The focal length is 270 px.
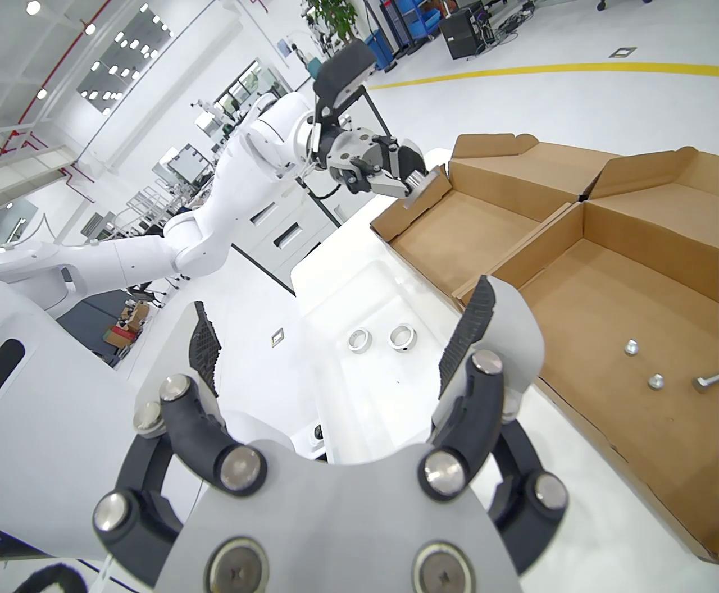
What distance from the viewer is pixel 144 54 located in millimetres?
4200

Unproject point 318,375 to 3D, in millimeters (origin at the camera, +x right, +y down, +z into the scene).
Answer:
(-50, 171, 530)

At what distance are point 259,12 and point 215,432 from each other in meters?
6.172

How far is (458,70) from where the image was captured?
280.2 centimetres

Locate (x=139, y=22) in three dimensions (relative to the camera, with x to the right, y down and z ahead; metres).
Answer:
(-3.240, -4.309, 3.951)

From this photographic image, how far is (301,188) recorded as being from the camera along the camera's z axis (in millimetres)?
994

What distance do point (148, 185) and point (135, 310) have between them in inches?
101.09

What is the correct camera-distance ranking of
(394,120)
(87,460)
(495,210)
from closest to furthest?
1. (87,460)
2. (495,210)
3. (394,120)

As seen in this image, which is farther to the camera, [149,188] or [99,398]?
[149,188]

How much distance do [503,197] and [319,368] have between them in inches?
19.16

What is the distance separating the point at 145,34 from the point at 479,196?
6341 mm

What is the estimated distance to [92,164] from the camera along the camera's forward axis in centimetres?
481.0

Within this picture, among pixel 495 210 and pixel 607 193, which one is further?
pixel 495 210

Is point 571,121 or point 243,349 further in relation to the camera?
point 243,349

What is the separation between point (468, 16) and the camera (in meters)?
2.542

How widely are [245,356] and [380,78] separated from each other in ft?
16.489

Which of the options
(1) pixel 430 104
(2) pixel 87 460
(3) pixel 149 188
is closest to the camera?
(2) pixel 87 460

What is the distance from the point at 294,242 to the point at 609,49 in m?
2.508

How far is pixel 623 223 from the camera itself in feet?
0.992

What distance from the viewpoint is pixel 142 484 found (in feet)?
0.206

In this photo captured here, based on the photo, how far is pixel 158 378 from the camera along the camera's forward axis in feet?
0.280

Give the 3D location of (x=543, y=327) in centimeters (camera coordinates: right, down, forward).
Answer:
(26.6, 5.2, 34.3)

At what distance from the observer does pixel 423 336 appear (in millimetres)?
447
